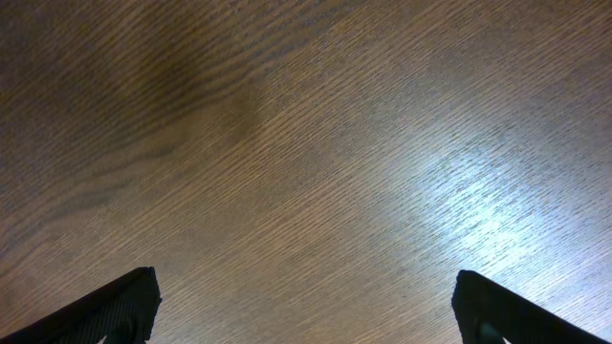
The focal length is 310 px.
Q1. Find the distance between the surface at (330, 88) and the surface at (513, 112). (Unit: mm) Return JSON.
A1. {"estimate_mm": 109}

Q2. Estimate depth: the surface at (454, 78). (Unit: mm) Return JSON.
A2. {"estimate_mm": 175}

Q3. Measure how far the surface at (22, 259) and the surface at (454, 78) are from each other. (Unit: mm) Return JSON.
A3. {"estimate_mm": 290}

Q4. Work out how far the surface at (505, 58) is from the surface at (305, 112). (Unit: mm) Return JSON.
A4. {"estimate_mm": 117}

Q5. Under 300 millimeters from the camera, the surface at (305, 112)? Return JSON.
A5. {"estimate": true}

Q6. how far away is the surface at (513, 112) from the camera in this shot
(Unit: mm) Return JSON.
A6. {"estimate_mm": 181}

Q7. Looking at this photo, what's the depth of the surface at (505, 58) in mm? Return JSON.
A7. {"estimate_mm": 173}

